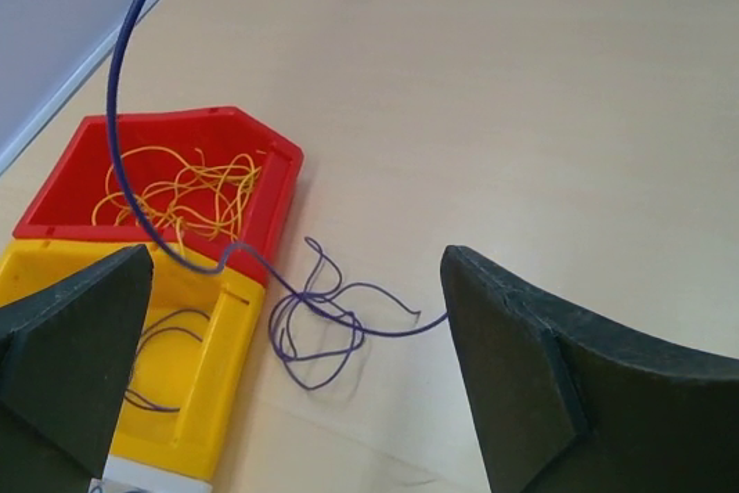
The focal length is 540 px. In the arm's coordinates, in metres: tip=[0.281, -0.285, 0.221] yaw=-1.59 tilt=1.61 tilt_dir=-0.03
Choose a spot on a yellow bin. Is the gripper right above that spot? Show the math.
Yellow bin: pixel (40, 261)
Spot straight below the gripper: (411, 461)
Error right in the picture ≈ -0.231 m
Error up in the picture ≈ 0.126 m
Picture right, in the arm's axes = (cos(yaw), sin(yaw)) = (cos(-1.59), sin(-1.59)) = (-0.019, -1.000)
Picture up, in the arm's axes = (-sin(yaw), cos(yaw)) = (1.000, -0.019)
Move = error right * picture right + error up * picture up = -0.231 * (-0.019, -1.000) + 0.126 * (1.000, -0.019) = (0.130, 0.229) m
Goal = tip + move = (0.281, -0.285) + (0.130, 0.229) = (0.411, -0.056) m
Length of the move = sqrt(0.130^2 + 0.229^2) = 0.263 m
Lined up (within 0.02 m)? 0.263 >= 0.02, so no
